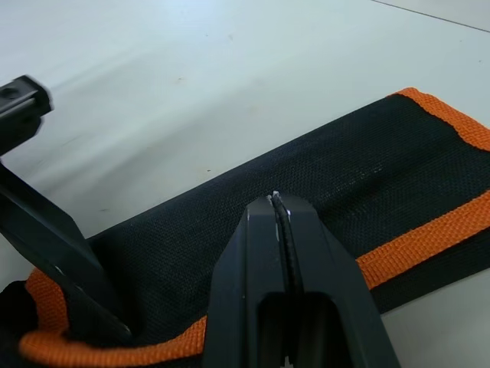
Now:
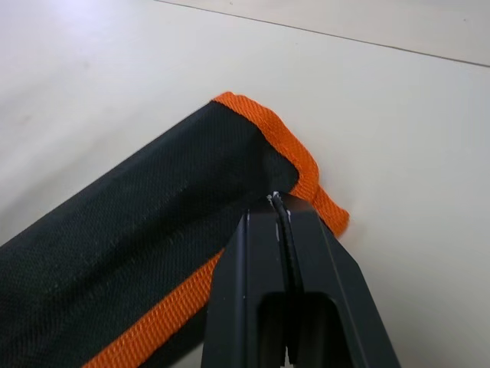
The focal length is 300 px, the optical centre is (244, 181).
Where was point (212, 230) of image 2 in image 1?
[382, 214]
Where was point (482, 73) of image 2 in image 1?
out of view
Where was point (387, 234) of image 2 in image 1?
out of view
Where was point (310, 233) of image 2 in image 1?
on the gripper
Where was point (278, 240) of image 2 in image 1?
on the gripper
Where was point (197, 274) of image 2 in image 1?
[372, 253]
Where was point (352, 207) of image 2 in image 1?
out of view
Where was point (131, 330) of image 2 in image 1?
hidden
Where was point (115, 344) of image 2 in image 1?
hidden
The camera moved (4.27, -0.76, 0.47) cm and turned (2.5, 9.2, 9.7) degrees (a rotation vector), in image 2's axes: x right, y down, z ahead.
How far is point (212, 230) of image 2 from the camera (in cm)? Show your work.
In image 1: (382, 214)
Lens distortion: small
With the camera's turn undone = (382, 214) rotated by (-2.5, -9.2, -9.7) degrees = (332, 206)
Disparity in x = 332 - 212 = 120 px
Pixels from centre = 332 - 244 = 88 px
Depth = (focal length * move right - pixels from centre * move ahead) / disparity = (300 * 4.27 - 88 * 0.47) / 120 = (1281 - 41.36) / 120 = 1239.64 / 120 = 10.3 cm
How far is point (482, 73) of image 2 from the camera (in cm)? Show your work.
In image 1: out of view, so can't triangulate
Depth ≈ 14.1 cm
